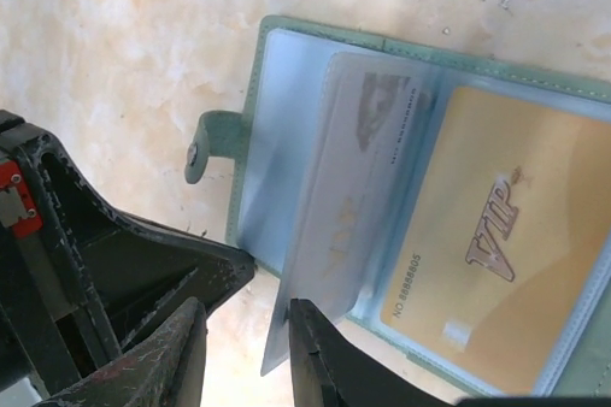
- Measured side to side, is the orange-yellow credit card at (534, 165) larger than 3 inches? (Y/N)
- N
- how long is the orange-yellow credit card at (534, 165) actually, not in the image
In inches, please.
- 3.6 inches
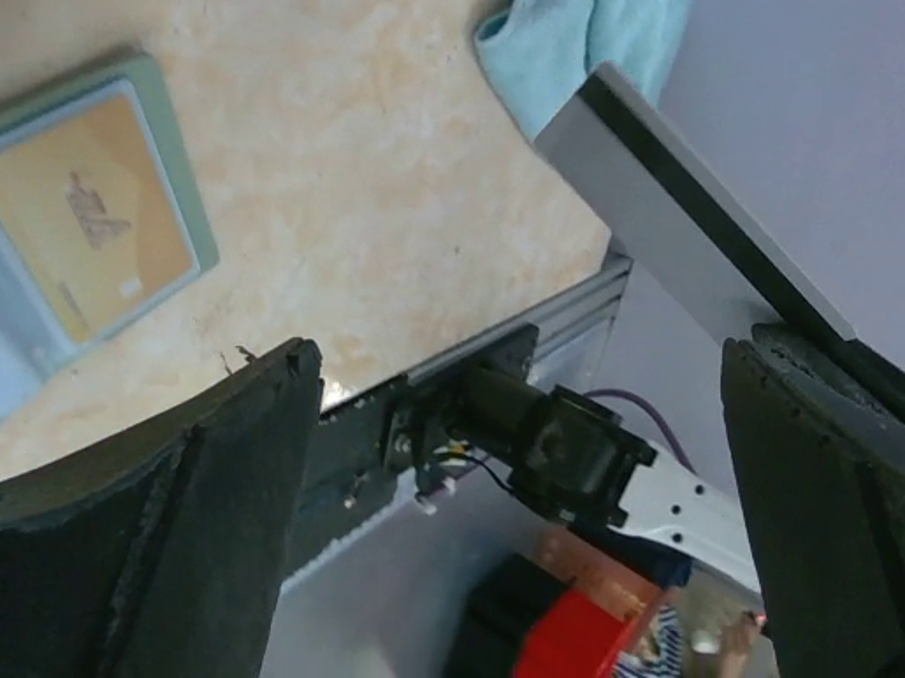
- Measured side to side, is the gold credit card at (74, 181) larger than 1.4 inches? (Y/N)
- Y
